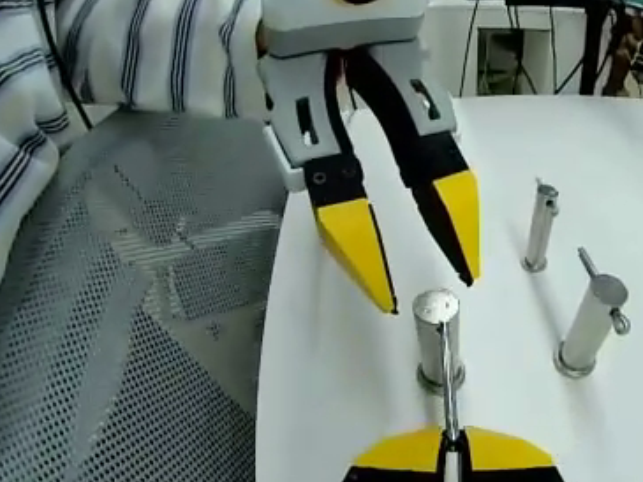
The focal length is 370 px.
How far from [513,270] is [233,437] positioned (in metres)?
0.228

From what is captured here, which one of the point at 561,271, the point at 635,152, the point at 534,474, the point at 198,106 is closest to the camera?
the point at 534,474

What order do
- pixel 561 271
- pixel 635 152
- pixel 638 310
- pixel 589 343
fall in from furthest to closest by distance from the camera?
1. pixel 635 152
2. pixel 561 271
3. pixel 638 310
4. pixel 589 343

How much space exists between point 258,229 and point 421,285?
180 millimetres

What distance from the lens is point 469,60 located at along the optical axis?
170.1 centimetres

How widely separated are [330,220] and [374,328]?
10.5 centimetres

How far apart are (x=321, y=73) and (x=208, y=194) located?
0.207m

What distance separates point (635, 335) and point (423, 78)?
0.644 feet

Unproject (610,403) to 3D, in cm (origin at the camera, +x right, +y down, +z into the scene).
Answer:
(14.6, 8.7, 13.9)

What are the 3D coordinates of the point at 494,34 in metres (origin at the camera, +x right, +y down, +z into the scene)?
(0.966, -1.327, 1.897)

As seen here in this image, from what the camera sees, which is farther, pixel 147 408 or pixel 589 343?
pixel 147 408

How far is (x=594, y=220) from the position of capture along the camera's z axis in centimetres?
24.2

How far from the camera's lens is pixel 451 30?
1610 millimetres

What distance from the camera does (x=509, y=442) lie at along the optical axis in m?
0.084

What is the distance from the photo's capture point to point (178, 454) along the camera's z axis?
0.193 metres

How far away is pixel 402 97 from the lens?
16.4 centimetres

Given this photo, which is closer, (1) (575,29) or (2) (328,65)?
(2) (328,65)

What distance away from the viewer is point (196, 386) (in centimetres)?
24.5

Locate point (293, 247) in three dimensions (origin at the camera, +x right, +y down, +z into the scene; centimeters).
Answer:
(-2.3, 0.5, 30.5)

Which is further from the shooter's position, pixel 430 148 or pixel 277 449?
pixel 277 449

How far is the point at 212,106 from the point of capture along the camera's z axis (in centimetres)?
24.9

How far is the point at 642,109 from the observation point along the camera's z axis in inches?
15.14

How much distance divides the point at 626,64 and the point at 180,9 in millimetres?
2280
